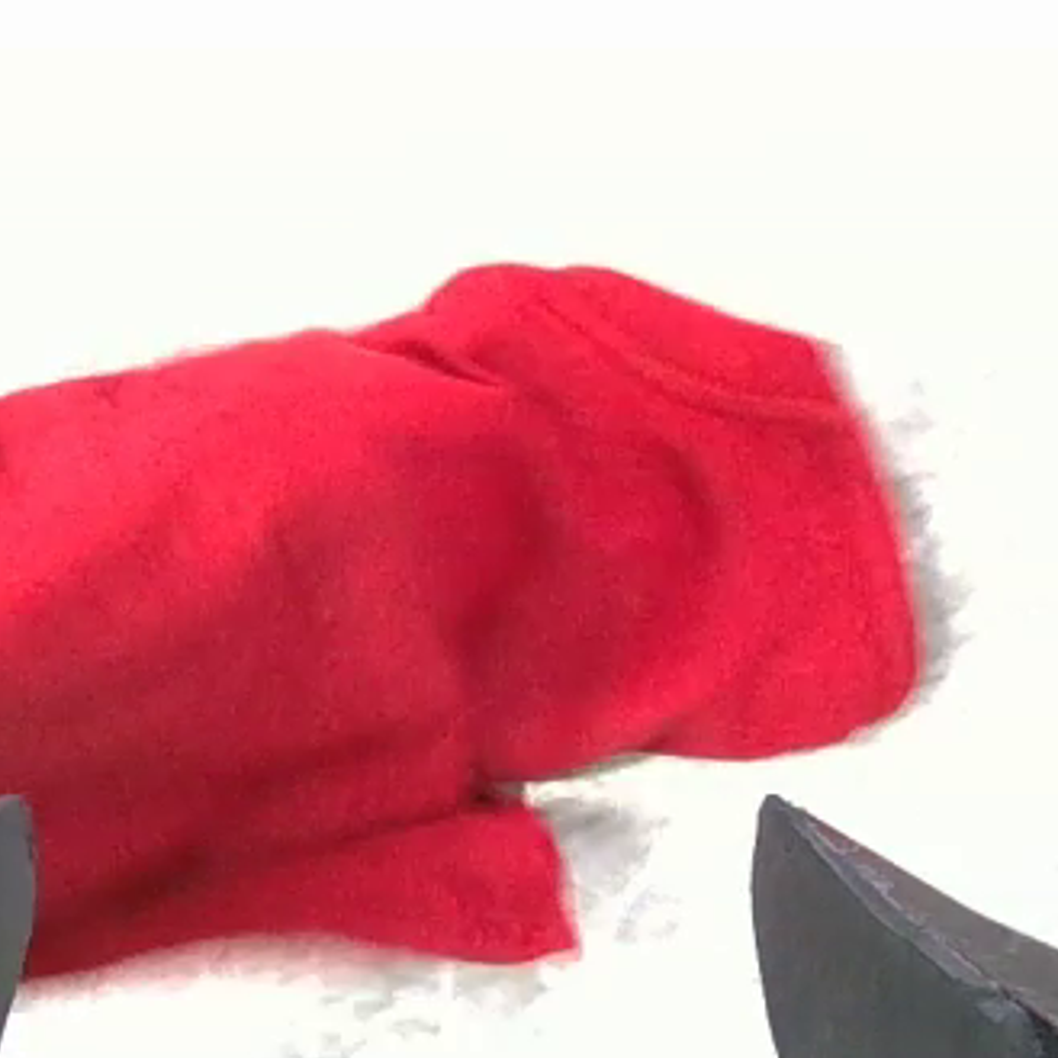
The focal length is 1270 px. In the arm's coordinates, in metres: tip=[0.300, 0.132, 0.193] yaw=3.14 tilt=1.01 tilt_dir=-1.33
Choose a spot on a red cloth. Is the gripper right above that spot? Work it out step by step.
Red cloth: pixel (252, 609)
Spot straight below the gripper: (680, 822)
Error right in the picture ≈ -0.073 m
Error up in the picture ≈ 0.046 m
Picture right, in the arm's axes = (cos(yaw), sin(yaw)) = (cos(3.14), sin(3.14)) = (-1.000, 0.002)
Picture up, in the arm's axes = (-sin(yaw), cos(yaw)) = (-0.002, -1.000)
Move = error right × picture right + error up × picture up = -0.073 × (-1.000, 0.002) + 0.046 × (-0.002, -1.000) = (0.073, -0.046) m
Target = tip + move = (0.300, 0.132) + (0.073, -0.046) = (0.373, 0.086) m
Distance to move = √(0.073² + (-0.046)²) = 0.086 m
Lined up (within 0.02 m)? 0.086 ≥ 0.02, so no
